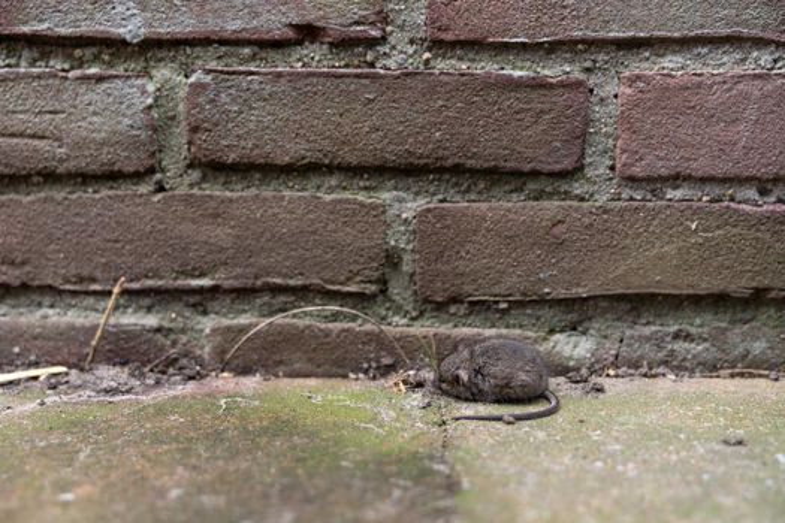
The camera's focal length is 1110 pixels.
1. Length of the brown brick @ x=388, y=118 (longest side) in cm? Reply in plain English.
20.8 cm or so.
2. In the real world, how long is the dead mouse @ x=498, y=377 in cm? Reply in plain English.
Roughly 6.2 cm.
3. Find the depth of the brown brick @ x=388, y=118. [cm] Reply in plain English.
Maybe 58.3 cm.
